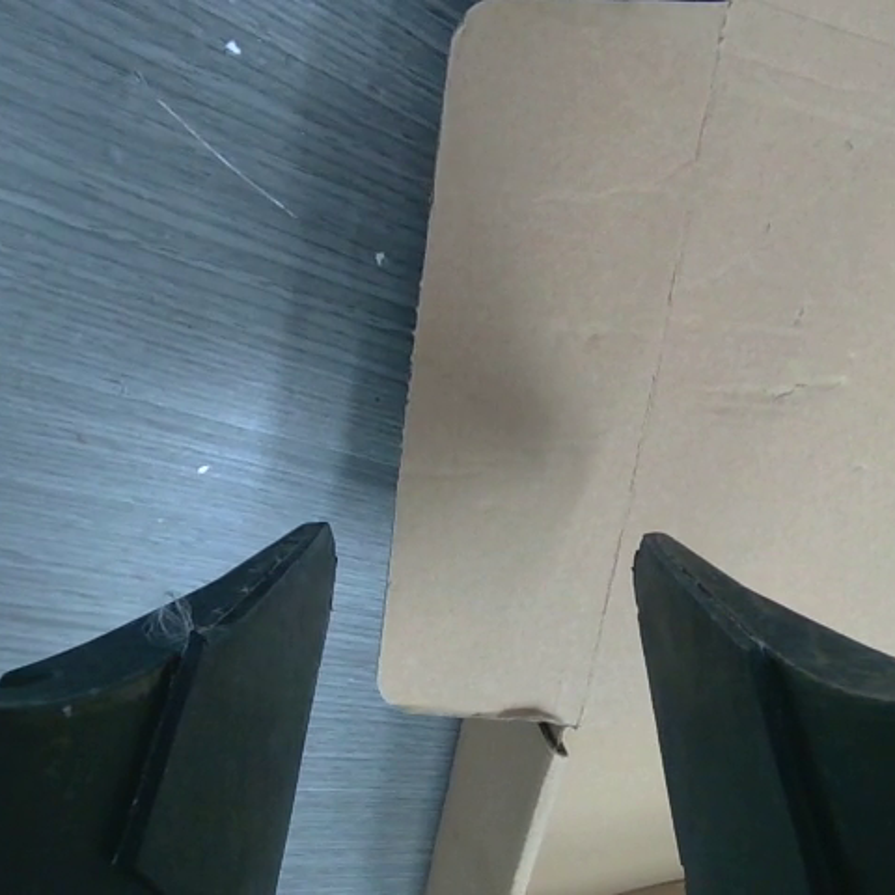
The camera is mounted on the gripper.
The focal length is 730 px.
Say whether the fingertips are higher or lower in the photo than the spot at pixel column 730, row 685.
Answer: higher
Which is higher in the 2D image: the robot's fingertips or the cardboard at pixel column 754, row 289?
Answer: the cardboard at pixel column 754, row 289
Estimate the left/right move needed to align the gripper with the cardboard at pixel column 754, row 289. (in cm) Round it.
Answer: right 7 cm
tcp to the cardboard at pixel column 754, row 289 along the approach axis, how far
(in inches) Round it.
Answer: 2 in
